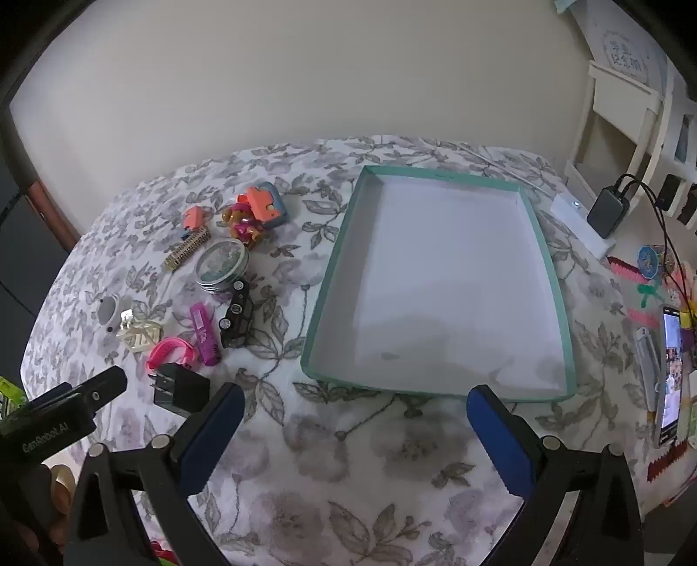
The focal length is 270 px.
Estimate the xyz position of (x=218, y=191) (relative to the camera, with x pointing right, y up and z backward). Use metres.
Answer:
(-0.248, 0.213, -0.419)

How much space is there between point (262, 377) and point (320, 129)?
0.503 meters

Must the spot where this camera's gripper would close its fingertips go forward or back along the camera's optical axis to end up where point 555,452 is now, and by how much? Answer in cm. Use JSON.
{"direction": "back", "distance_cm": 7.4}

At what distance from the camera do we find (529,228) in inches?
10.96

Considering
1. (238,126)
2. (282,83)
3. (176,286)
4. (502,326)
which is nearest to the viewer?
(502,326)

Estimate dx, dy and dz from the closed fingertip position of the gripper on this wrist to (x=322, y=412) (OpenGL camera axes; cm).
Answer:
(-2.6, -5.1, -7.7)

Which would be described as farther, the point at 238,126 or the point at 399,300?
the point at 238,126

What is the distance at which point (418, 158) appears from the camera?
399 mm

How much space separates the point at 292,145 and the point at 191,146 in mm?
313

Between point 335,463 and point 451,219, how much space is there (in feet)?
0.962

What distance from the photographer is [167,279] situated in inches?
12.32

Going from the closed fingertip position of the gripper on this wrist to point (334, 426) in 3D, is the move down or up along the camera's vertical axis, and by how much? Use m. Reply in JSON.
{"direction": "down", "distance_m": 0.060}

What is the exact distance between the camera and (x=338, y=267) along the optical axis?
10.64 inches

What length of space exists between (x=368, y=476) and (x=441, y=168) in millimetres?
425

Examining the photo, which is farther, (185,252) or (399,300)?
(185,252)

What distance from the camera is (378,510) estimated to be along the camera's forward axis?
0.521 ft

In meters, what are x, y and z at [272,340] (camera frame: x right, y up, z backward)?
(-0.077, -0.033, -0.247)

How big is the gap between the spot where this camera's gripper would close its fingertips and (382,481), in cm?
10.8

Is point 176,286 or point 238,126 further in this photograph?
point 238,126

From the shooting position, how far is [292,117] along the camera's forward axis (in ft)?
1.502

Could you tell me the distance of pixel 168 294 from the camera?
297 mm

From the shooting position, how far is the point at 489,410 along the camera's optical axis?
84 mm

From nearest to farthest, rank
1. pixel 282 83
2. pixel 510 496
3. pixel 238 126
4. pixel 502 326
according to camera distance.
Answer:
1. pixel 510 496
2. pixel 502 326
3. pixel 282 83
4. pixel 238 126

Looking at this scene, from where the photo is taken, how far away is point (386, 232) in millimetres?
302

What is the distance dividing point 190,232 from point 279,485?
356 millimetres

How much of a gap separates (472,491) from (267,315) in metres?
0.248

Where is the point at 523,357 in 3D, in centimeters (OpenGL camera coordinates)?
(15.5, -4.7, -20.7)
